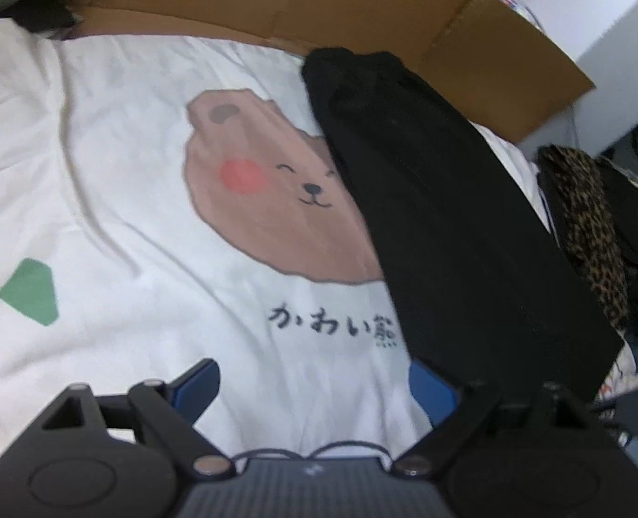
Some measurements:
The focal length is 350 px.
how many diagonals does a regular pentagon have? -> a pentagon has five diagonals.
Could you estimate how far the long black garment @ [447, 233] is from the camera in inches? -> The long black garment @ [447, 233] sits about 10.8 inches away.
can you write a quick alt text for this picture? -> A robot gripper hovers over white fabric with a cartoon print, with a black piece of cloth lying across it.
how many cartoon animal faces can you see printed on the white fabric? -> just one
distance the brown cardboard box @ [363, 5] and the white bear-print sheet @ [130, 177]
In inches, please. -> About 13.8 inches apart.
From where this photo was taken, how far away is the brown cardboard box @ [363, 5] in inches? -> About 13.4 inches from the camera.
How far does the white bear-print sheet @ [130, 177] lie from the point of view of this shot in inches? -> It's roughly 8.5 inches from the lens.
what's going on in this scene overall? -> a dark gripper with blue pads is pointed down at white fabric printed with a smiling brown bear and some japanese writing. a black piece of cloth lies over part of it, and there's cardboard behind. off to the right there's a leopard-print fabric among other items.
